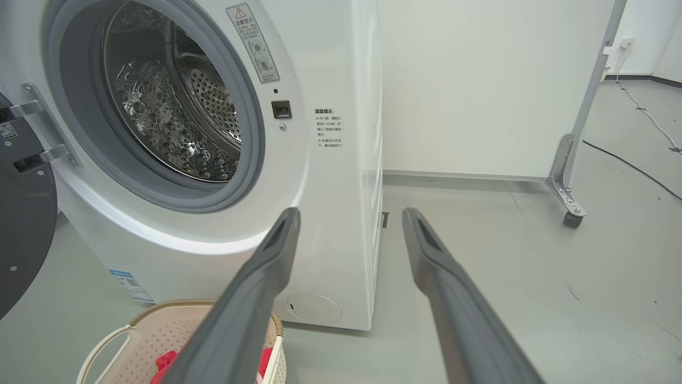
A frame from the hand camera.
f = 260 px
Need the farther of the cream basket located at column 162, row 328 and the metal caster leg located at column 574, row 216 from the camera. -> the metal caster leg
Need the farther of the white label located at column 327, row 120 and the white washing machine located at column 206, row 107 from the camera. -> the white washing machine
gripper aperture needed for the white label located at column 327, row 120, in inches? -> 1.3 in
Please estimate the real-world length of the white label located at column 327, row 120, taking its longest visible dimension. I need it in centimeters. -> 4.5 cm
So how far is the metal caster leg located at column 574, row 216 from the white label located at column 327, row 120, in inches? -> 32.7 in
